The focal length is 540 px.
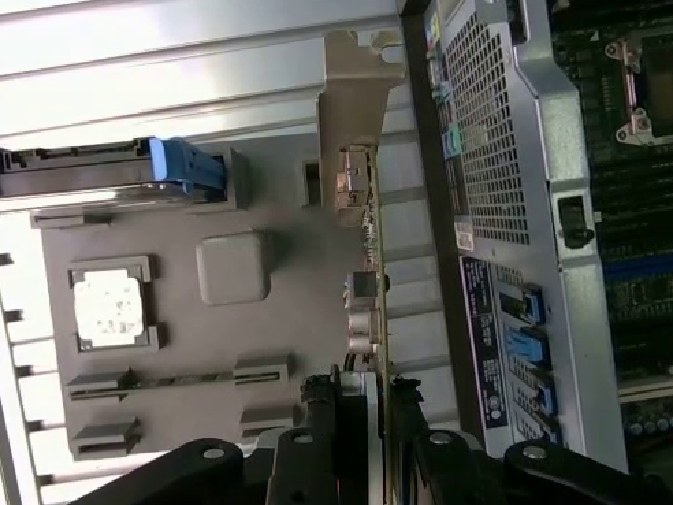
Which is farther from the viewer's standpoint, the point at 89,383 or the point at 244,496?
the point at 89,383

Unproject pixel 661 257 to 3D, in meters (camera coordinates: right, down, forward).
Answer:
(0.217, 0.004, 0.359)

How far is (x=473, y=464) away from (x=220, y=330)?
29.2cm

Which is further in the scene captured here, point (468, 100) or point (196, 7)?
point (196, 7)

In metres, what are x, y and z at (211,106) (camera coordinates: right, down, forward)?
(-0.086, -0.100, 0.366)

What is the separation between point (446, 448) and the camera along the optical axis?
4.07 inches

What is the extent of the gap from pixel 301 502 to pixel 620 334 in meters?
0.34

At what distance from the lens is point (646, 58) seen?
34.8 centimetres

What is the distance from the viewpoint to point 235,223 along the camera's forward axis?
36.7 cm

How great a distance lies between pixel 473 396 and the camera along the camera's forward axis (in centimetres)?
37.0

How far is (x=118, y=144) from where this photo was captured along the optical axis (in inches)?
8.46

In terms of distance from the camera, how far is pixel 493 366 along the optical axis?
36.6 centimetres

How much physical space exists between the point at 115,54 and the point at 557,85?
29.1cm

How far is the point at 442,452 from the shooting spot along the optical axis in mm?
102

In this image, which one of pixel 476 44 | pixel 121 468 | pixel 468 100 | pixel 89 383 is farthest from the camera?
pixel 121 468

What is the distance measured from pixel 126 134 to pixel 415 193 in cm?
20.3

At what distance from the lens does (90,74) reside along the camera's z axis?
1.190ft
